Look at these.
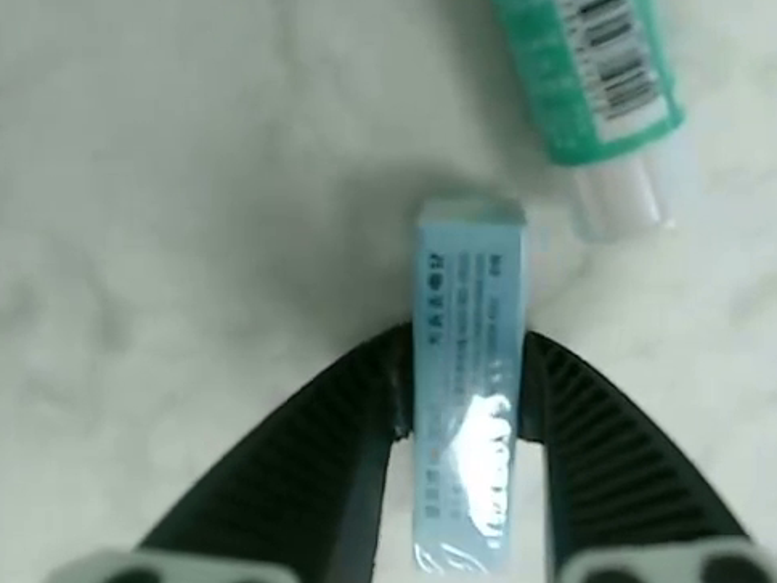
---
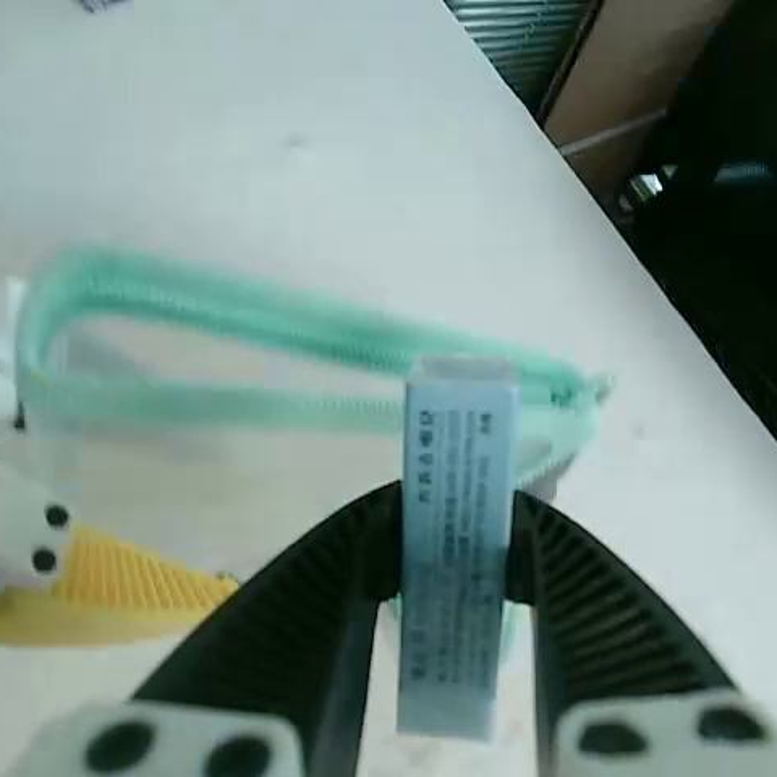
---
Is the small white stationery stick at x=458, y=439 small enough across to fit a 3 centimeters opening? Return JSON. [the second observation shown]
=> {"estimate": true}
